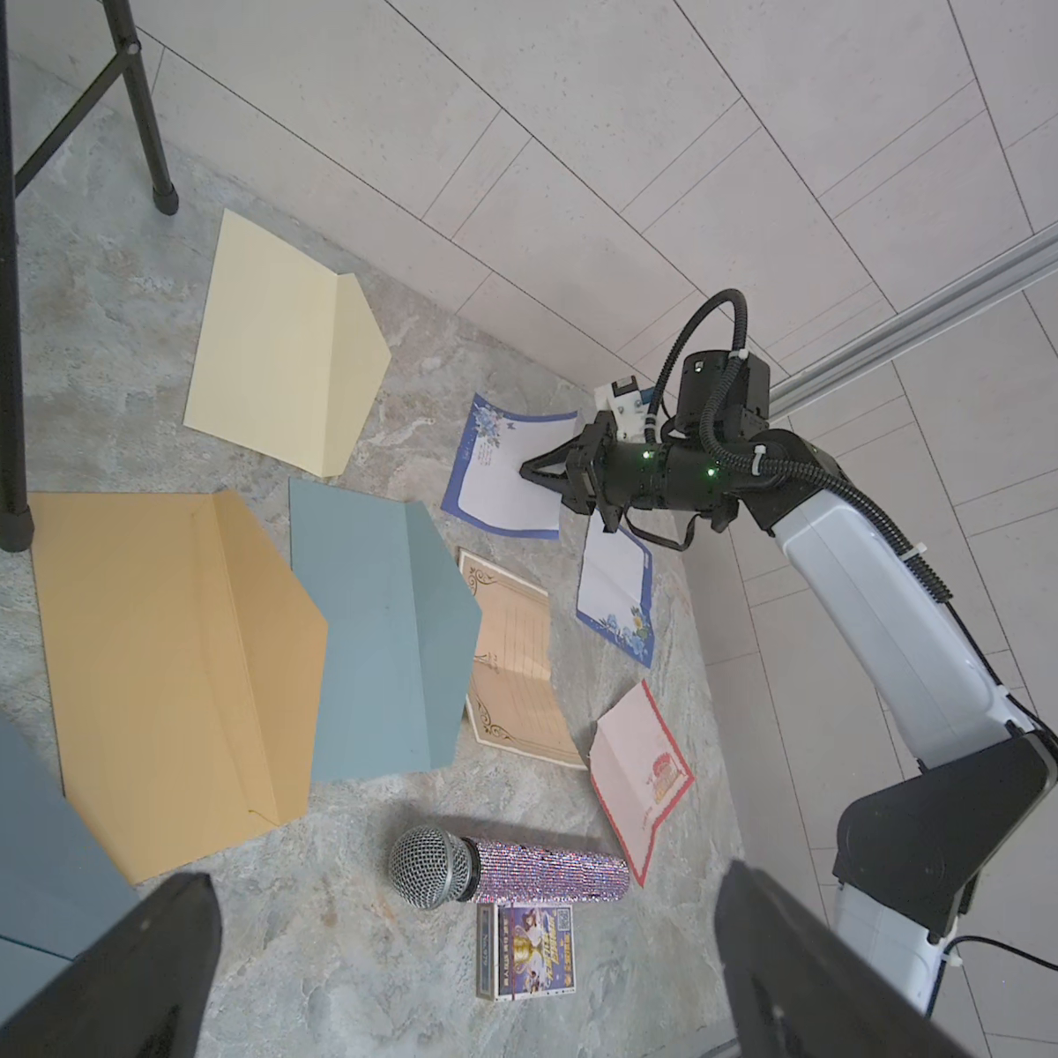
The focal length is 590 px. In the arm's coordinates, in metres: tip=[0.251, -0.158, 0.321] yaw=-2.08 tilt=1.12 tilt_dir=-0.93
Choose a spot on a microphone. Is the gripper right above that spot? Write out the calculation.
Microphone: at (445, 868)
Where the gripper would land: (82, 898)
Gap right in the image ≈ 0.198 m
Gap up in the image ≈ 0.017 m
Image right, in the arm's axes = (cos(yaw), sin(yaw)) = (cos(-2.08), sin(-2.08)) = (-0.487, -0.873)
Image up, in the arm's axes = (-sin(yaw), cos(yaw)) = (0.873, -0.487)
Move = gap right × image right + gap up × image up = 0.198 × (-0.487, -0.873) + 0.017 × (0.873, -0.487) = (-0.082, -0.181) m
New position = tip + move = (0.251, -0.158) + (-0.082, -0.181) = (0.169, -0.339) m
Distance to move = √((-0.082)² + (-0.181)²) = 0.199 m
Lined up (within 0.02 m)? 0.199 ≥ 0.02, so no
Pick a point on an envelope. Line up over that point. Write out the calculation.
Envelope: at (181, 614)
Where the gripper would land: (82, 898)
Gap right in the image ≈ 0.013 m
Gap up in the image ≈ 0.149 m
Image right, in the arm's axes = (cos(yaw), sin(yaw)) = (cos(-2.08), sin(-2.08)) = (-0.487, -0.873)
Image up, in the arm's axes = (-sin(yaw), cos(yaw)) = (0.873, -0.487)
Move = gap right × image right + gap up × image up = 0.013 × (-0.487, -0.873) + 0.149 × (0.873, -0.487) = (0.124, -0.084) m
New position = tip + move = (0.251, -0.158) + (0.124, -0.084) = (0.375, -0.242) m
Distance to move = √(0.124² + (-0.084)²) = 0.150 m
Lined up before the move (within 0.02 m)? 0.150 ≥ 0.02, so no
